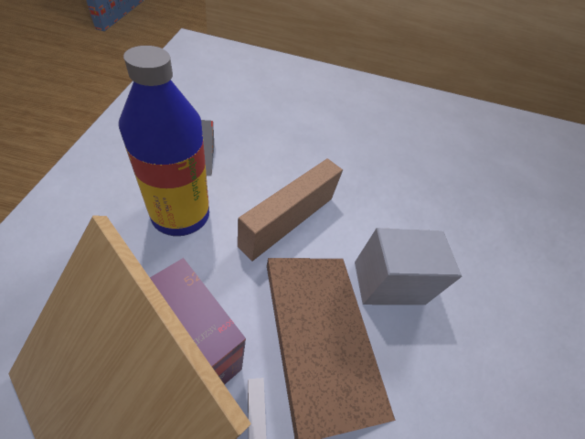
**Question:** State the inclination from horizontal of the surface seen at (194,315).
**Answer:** 0°

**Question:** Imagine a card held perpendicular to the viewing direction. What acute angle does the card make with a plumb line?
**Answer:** 52°

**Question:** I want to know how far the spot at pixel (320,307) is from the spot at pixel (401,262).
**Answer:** 8.9 centimeters

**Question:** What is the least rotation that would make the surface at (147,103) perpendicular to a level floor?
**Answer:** 29°

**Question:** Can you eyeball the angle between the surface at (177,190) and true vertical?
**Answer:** 0°

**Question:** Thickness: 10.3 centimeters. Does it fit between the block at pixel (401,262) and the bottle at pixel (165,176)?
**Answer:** Yep

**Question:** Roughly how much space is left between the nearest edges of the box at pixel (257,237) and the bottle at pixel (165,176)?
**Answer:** 4.7 centimeters

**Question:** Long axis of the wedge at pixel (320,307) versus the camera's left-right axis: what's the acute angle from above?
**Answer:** 79°

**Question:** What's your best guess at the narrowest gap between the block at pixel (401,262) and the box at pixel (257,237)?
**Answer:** 7.7 centimeters

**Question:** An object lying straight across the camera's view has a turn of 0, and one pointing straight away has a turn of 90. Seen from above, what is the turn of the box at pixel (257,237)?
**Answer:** 46°

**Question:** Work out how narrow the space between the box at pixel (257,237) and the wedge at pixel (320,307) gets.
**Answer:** 1.4 centimeters

